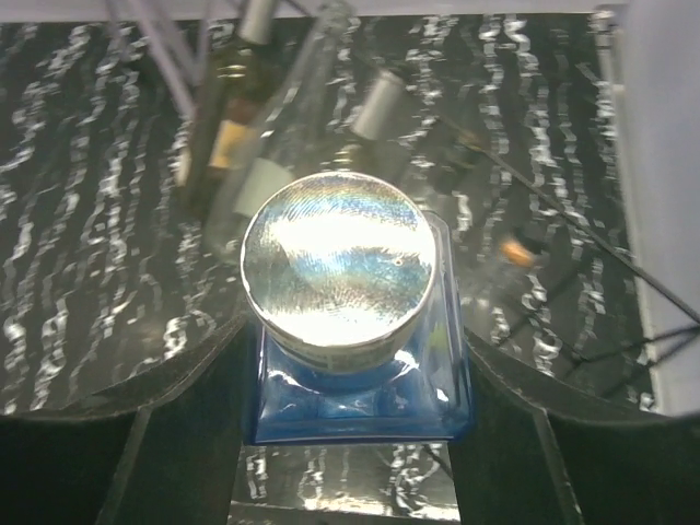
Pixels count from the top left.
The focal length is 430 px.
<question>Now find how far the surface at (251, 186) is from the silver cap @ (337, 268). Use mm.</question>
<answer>430 mm</answer>
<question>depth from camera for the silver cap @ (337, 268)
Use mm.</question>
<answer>102 mm</answer>
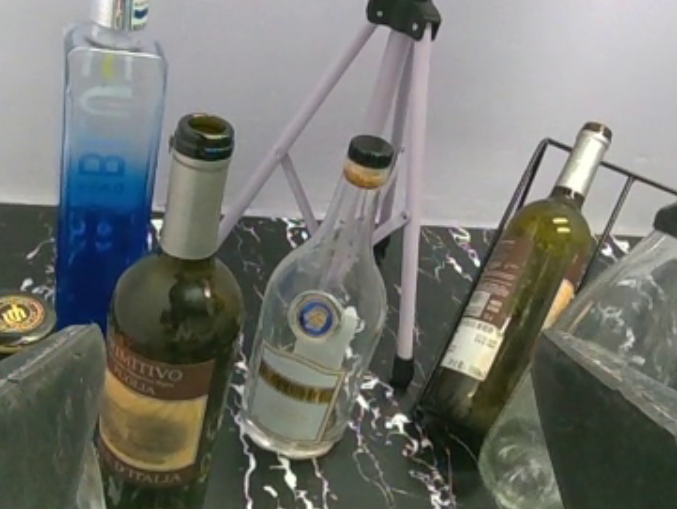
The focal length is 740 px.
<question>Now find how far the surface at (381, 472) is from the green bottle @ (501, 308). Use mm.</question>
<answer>161 mm</answer>
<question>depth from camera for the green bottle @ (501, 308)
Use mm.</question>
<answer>588 mm</answer>
